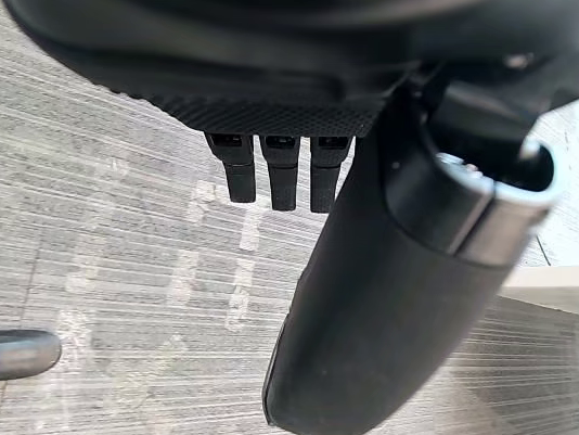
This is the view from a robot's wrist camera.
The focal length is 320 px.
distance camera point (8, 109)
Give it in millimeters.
roughly 539 mm
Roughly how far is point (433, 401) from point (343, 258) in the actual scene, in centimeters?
roughly 109.5 cm
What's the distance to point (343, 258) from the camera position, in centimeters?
roughly 5.7 cm
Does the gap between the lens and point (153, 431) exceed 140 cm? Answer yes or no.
no
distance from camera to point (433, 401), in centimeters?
roughly 91.3 cm
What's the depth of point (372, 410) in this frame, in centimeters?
roughly 7.0 cm
